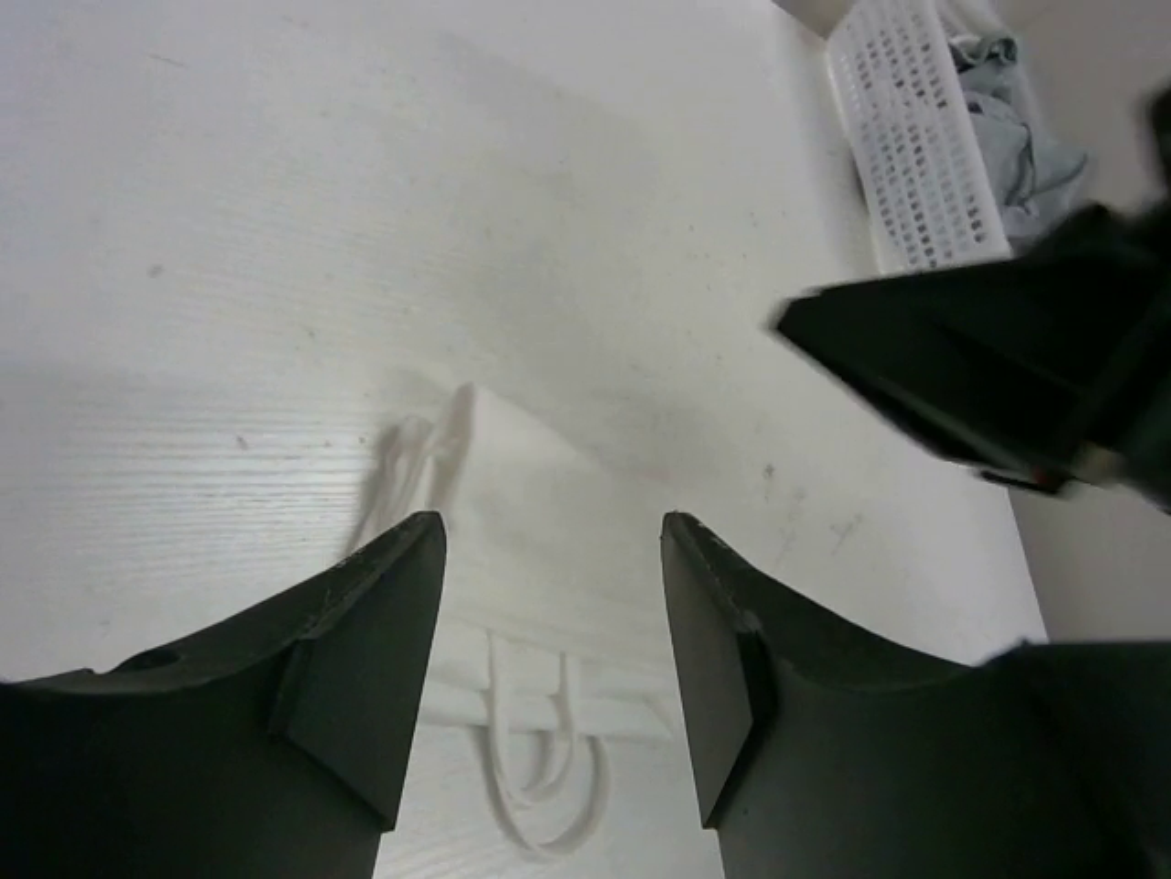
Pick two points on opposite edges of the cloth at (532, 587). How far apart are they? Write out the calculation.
Real size: about 18.3 cm
Edges: (459, 389), (608, 791)
Size in the image = sqrt((608 - 459)^2 + (791 - 389)^2) = 429 px
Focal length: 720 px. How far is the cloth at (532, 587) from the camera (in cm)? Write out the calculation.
Depth = focal length * real size / size in the image = 720 * 18.3 / 429 = 30.7 cm
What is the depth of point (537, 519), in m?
0.316
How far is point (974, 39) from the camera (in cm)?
69.9
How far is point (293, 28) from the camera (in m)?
0.303
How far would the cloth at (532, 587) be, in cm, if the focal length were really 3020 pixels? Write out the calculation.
Depth = focal length * real size / size in the image = 3020 * 18.3 / 429 = 128.8 cm
